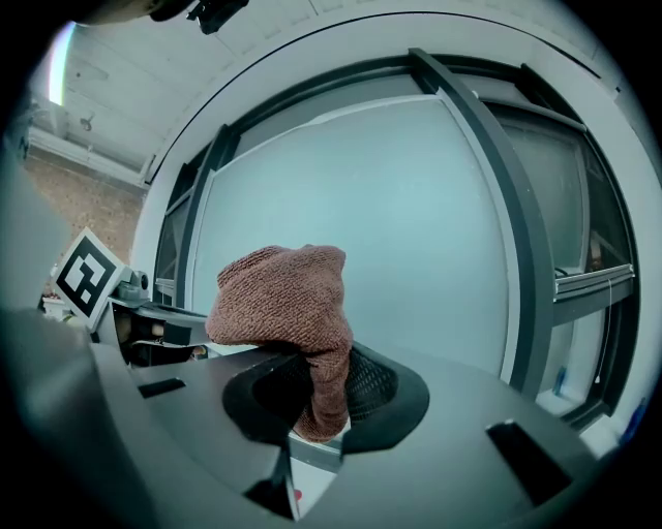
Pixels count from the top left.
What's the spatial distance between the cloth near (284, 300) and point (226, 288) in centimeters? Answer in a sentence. From the cloth near (284, 300) to point (226, 288) it is 3.0 cm.
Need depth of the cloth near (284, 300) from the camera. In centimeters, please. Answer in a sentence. Measured from the camera, the cloth near (284, 300) is 6.8 cm away.
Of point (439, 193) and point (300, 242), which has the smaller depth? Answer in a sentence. Of point (439, 193) and point (300, 242), the camera is closer to point (439, 193).
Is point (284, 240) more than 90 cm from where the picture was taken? Nope.
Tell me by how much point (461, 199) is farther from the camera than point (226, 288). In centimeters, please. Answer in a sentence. The additional distance from the camera to point (461, 199), beyond point (226, 288), is 32.4 cm.
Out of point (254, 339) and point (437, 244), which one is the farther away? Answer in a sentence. In terms of distance to the camera, between point (254, 339) and point (437, 244) the larger belongs to point (437, 244).
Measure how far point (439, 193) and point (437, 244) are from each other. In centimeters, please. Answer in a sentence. As the crow flies, point (439, 193) to point (437, 244) is 17.2 cm.
